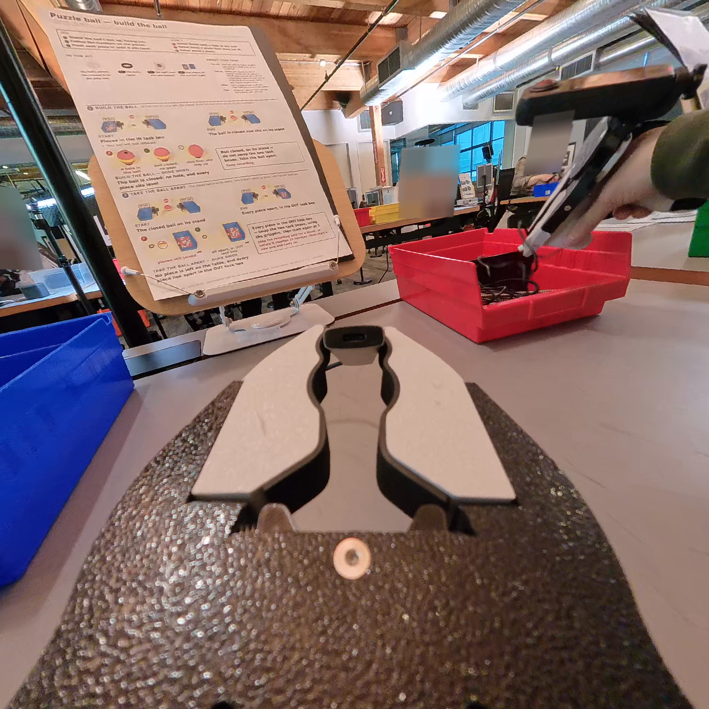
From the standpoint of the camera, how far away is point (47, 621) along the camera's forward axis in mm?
160

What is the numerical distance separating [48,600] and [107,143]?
0.48m

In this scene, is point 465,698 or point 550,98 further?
point 550,98

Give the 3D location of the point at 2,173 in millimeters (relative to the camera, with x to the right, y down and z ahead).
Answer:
(-5711, -2944, 4825)

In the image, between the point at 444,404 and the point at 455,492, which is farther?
the point at 444,404

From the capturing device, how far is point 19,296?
141.0 cm

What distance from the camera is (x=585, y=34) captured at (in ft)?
15.38

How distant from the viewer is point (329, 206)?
48.1cm

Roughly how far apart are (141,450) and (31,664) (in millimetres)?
157

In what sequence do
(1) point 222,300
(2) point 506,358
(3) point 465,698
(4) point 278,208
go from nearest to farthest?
(3) point 465,698 → (2) point 506,358 → (1) point 222,300 → (4) point 278,208

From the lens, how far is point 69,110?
15.273 ft

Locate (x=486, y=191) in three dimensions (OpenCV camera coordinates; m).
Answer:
(2.030, -2.512, 4.573)

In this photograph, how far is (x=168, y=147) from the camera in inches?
16.04

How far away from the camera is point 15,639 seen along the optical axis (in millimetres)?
154

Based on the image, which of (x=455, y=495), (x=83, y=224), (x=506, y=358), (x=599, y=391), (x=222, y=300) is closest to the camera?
(x=455, y=495)

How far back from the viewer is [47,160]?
0.59 metres

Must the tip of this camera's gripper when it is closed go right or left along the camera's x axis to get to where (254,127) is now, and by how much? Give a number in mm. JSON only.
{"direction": "left", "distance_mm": 152}

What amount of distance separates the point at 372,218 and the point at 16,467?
6.581 ft

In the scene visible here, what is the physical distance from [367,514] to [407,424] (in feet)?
0.46

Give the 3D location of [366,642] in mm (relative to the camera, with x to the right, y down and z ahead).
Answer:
(2, 39, 41)

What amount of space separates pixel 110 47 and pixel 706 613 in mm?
781

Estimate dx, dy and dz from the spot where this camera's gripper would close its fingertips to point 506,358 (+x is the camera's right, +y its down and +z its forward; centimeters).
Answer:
(17.1, 1.5, 19.2)

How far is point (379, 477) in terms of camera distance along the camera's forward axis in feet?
0.25

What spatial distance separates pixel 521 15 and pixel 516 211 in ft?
11.21

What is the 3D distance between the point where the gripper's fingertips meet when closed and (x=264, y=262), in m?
0.33

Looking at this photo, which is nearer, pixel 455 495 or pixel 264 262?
pixel 455 495

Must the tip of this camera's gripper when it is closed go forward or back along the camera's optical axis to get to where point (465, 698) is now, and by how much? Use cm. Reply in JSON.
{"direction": "back", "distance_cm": 10.7}
